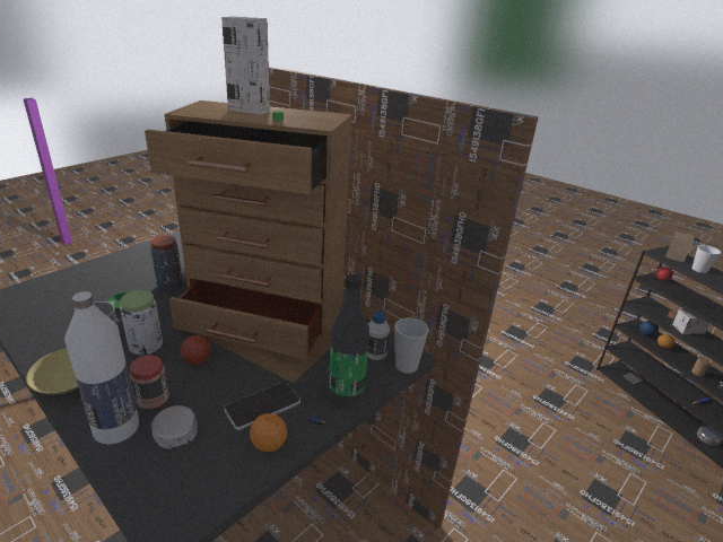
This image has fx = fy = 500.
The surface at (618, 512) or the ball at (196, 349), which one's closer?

The ball at (196, 349).

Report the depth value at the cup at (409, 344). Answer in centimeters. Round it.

111 cm.

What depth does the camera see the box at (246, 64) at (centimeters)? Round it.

104 cm.

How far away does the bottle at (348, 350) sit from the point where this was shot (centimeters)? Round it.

97 cm.

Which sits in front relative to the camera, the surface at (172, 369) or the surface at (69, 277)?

The surface at (172, 369).

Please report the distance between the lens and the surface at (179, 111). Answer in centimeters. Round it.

109 cm.

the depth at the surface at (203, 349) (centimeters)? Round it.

111 cm.

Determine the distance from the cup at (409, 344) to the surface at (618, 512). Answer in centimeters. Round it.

141 cm.

